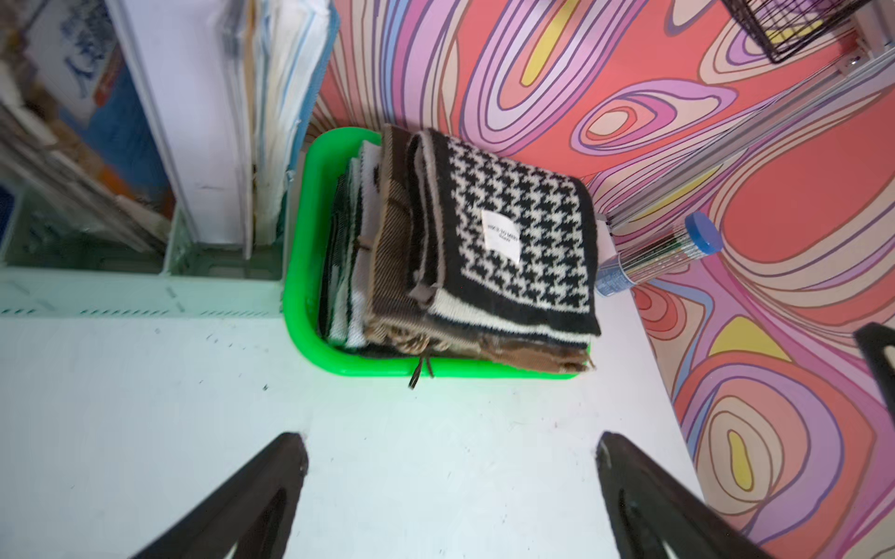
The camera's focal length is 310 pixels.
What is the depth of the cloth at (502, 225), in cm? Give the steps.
Actual size ≈ 17.6 cm
Opposite edges: (502, 158), (503, 336)
Size in pixels = √((503 − 502)² + (336 − 158)²) = 178 px
Distance from the camera = focal length × actual size / size in pixels = 310 × 17.6 / 178 = 30.7 cm
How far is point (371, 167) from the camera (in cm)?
33.1
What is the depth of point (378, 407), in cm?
35.5
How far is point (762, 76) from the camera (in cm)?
49.7
